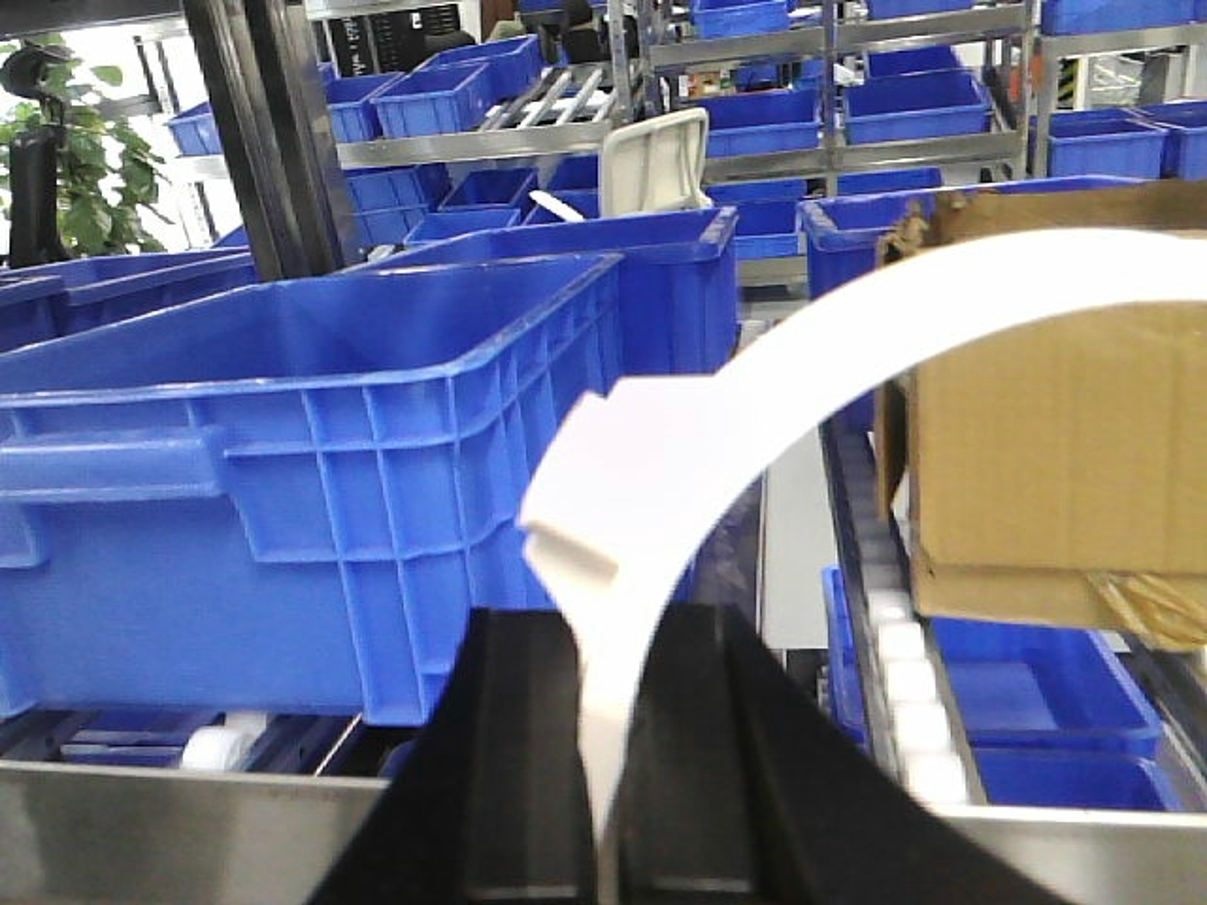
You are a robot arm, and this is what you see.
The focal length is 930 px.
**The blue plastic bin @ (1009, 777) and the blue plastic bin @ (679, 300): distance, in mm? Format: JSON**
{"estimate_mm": 548}

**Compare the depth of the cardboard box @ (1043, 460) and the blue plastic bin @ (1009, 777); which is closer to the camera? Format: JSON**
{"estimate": "cardboard box"}

